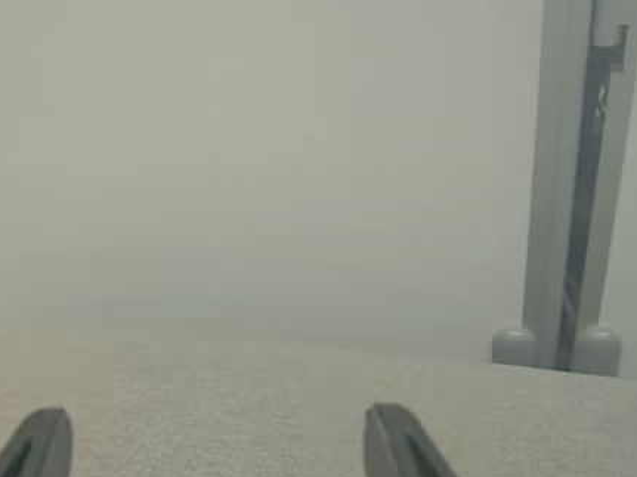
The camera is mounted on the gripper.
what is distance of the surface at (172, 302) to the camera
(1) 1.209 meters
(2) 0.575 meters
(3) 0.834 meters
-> (3) 0.834 meters
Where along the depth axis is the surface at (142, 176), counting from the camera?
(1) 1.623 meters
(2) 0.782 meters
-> (2) 0.782 meters
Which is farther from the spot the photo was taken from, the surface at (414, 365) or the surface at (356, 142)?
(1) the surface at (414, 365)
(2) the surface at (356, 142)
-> (2) the surface at (356, 142)
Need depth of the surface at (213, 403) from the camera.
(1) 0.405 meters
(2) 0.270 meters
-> (1) 0.405 meters
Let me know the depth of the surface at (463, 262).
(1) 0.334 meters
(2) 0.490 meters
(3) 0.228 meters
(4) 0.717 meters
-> (4) 0.717 meters
